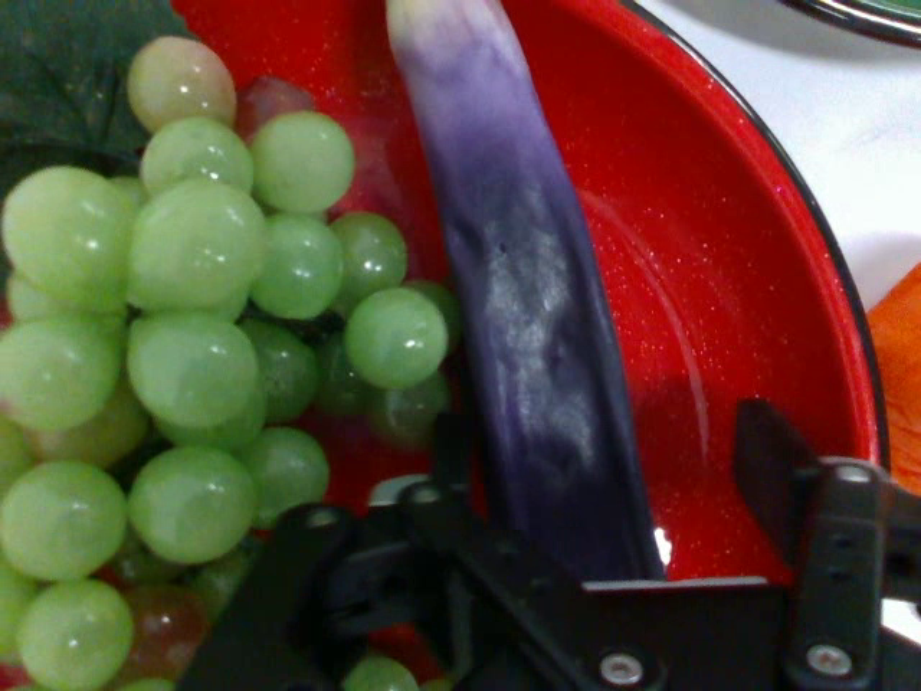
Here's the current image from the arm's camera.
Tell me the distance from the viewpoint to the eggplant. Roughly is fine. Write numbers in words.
Eighteen centimetres
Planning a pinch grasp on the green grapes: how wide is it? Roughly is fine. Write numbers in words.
Two centimetres
